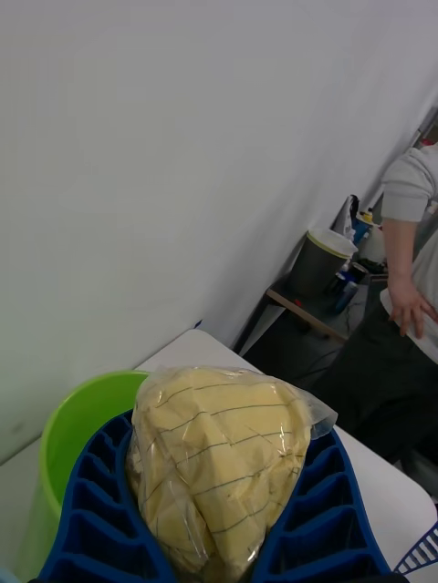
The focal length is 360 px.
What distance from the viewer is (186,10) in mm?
297

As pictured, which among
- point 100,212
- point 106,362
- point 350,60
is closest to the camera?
point 100,212

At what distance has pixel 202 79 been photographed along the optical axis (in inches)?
14.31

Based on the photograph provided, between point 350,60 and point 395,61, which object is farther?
point 395,61

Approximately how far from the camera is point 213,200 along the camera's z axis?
0.546 meters

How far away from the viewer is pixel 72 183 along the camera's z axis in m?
0.299

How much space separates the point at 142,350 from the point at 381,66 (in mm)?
965

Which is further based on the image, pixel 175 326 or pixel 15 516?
pixel 175 326

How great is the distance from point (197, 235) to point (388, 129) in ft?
5.431

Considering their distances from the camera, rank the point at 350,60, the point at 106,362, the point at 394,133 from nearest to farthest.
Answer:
the point at 106,362, the point at 350,60, the point at 394,133

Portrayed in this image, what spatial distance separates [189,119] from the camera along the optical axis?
383 mm

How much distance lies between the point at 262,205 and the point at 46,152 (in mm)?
546

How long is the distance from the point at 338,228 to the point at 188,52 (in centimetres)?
197.4

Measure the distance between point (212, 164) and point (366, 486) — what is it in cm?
60.8

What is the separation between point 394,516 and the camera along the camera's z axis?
59.5 cm

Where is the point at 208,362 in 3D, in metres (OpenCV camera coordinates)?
(-0.020, 0.145, 0.754)

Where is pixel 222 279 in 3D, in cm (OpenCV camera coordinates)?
(1.0, -3.2, 81.4)

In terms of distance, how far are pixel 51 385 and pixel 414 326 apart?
2.812 feet

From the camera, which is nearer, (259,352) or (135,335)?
(135,335)

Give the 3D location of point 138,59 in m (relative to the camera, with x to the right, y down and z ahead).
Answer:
(-0.064, -0.187, 0.284)

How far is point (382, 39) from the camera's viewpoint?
0.819 metres

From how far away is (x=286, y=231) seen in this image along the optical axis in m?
1.113

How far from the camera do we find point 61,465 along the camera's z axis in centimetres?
35.2
